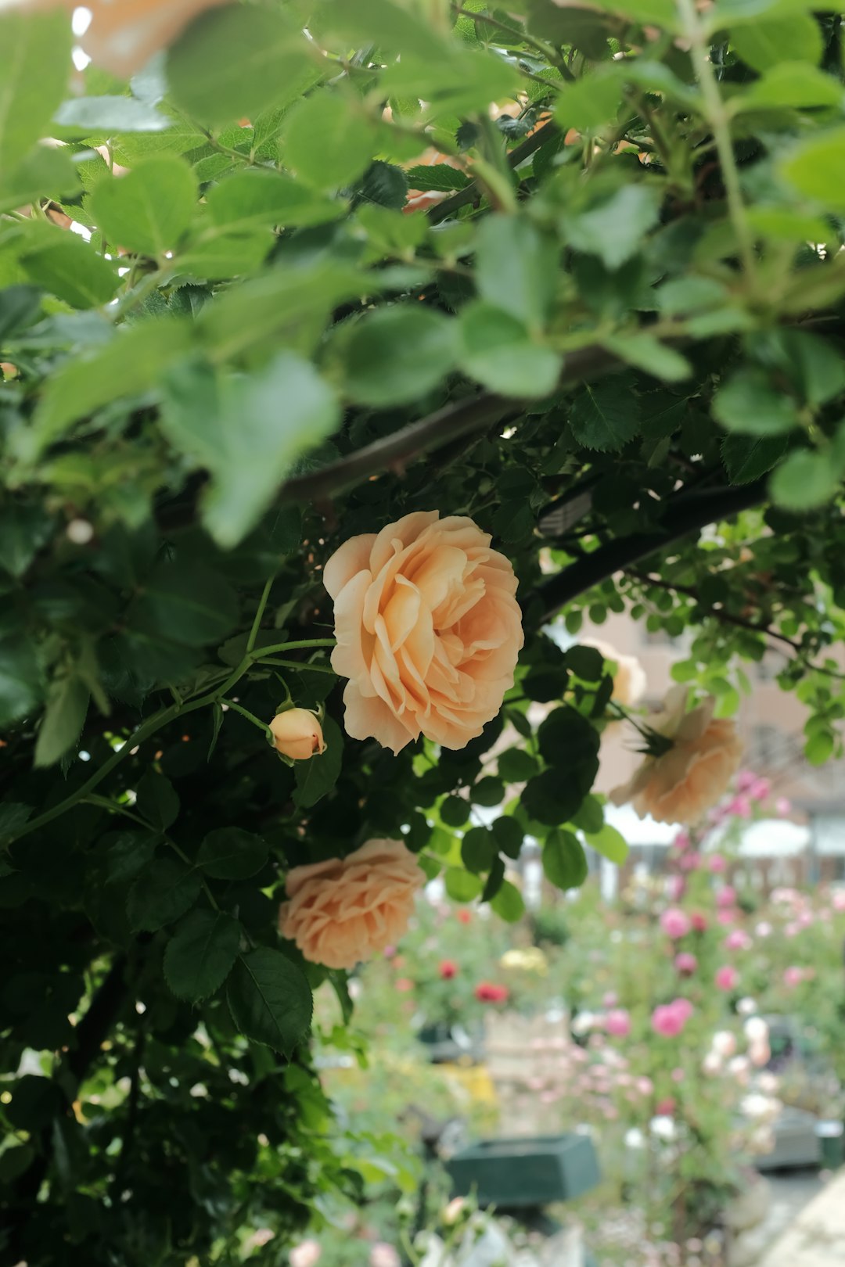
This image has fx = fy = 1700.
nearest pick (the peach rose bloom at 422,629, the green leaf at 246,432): The green leaf.
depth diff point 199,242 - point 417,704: -11.6 cm.
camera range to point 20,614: 51.9 cm.
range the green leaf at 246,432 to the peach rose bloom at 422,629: 23.9 cm.
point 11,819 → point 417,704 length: 19.1 cm.
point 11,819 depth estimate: 73.7 cm.
